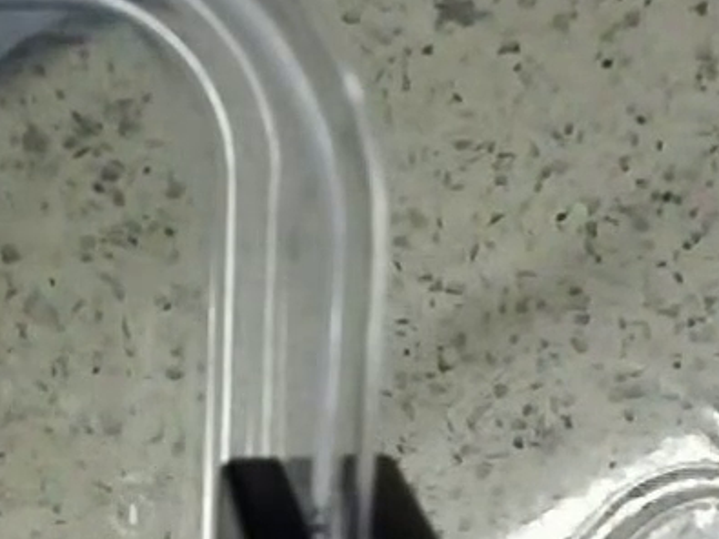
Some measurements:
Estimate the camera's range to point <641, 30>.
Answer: 31 cm
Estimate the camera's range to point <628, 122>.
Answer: 32 cm
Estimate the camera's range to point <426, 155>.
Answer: 31 cm
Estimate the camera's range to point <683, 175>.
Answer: 32 cm
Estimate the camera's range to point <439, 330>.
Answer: 32 cm
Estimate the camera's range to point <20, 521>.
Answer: 31 cm
